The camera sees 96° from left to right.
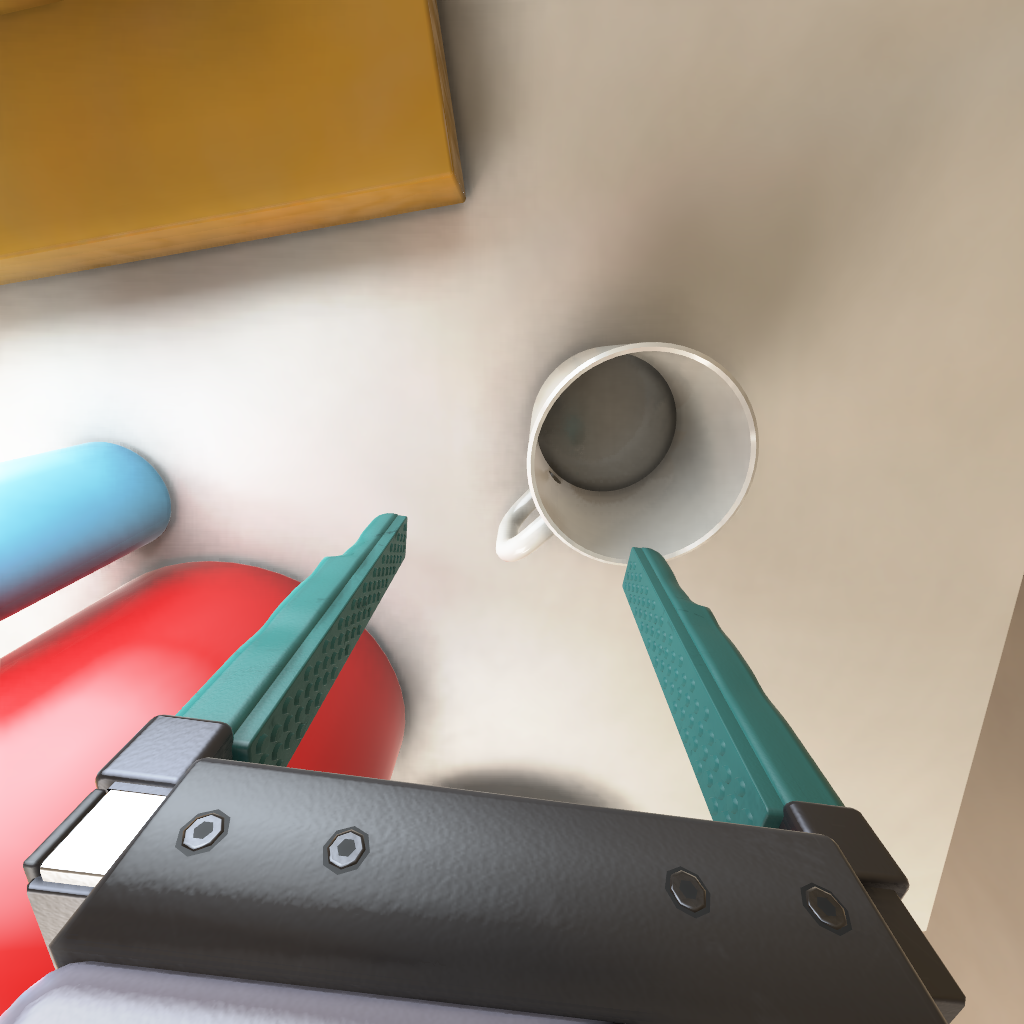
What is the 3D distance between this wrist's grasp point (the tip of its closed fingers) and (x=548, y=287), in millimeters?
157

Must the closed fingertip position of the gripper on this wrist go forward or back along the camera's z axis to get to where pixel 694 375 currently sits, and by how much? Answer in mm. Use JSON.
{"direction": "forward", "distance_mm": 29}

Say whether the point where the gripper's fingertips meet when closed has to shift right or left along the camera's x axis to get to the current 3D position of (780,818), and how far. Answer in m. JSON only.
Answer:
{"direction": "right", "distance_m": 0.040}

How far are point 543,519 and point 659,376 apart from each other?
0.122m

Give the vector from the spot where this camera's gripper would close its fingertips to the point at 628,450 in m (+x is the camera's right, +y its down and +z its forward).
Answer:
(0.066, -0.051, 0.100)

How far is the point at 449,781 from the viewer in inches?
14.75

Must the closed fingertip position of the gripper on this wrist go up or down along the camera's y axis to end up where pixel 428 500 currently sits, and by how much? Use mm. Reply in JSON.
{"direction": "up", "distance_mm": 22}

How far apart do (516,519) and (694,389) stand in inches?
4.33

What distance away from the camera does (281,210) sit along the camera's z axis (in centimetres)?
20.6

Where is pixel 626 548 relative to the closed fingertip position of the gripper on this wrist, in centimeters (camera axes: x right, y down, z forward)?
(4.9, 0.2, 3.7)

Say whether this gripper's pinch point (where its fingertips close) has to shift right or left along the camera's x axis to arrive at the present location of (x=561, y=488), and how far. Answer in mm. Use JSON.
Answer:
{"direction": "right", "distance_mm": 26}

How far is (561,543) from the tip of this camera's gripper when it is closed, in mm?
133

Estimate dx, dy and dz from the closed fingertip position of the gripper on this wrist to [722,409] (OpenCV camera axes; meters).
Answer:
(0.087, -0.058, 0.025)

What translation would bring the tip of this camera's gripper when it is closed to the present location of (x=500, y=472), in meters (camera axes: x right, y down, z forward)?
(-0.009, -0.039, 0.114)

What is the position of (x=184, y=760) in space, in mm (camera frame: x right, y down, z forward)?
(-45, 34, 63)

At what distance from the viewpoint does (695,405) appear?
0.738 ft

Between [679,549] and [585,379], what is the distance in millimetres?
113

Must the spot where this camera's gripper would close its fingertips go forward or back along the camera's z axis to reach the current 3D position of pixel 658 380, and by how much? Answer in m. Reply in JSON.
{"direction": "forward", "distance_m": 0.086}

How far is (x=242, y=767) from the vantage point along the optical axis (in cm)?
5.6

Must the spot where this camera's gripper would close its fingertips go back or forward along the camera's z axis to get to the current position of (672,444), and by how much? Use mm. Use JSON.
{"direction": "forward", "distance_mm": 96}
